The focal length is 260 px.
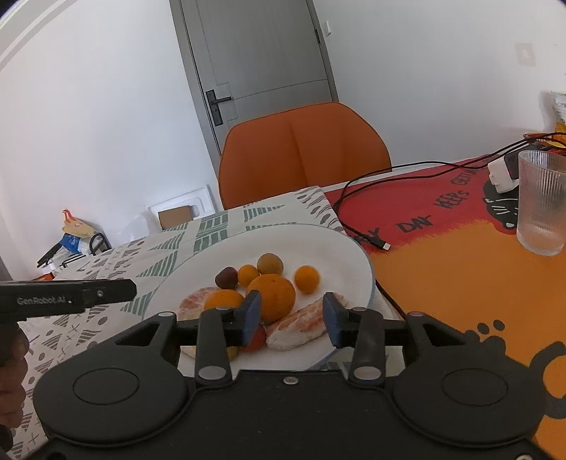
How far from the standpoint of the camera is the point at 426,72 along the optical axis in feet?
2.172

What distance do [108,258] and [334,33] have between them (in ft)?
4.981

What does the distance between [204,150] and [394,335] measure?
168.9 centimetres

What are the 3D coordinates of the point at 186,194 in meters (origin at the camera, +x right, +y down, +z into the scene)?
(-0.690, -0.263, 1.640)

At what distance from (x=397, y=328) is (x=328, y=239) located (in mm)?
176

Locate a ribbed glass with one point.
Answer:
(541, 202)

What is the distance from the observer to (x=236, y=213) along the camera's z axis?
1.570 ft

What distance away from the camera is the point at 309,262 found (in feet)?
0.853

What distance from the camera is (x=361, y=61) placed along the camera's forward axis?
3.442 ft

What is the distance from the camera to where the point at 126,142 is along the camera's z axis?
4.695ft

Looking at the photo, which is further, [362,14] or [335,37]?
[335,37]

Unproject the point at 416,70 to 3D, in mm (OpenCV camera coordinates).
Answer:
(433, -560, 706)

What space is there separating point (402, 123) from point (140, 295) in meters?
1.065

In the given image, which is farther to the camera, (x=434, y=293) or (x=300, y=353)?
(x=434, y=293)

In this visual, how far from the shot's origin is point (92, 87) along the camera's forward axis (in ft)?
3.950

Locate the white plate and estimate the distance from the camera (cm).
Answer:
(357, 255), 22.0 cm

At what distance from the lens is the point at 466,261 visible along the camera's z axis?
230 mm

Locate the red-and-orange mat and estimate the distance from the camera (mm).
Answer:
(453, 262), 235 mm

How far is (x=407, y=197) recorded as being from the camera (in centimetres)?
38.9
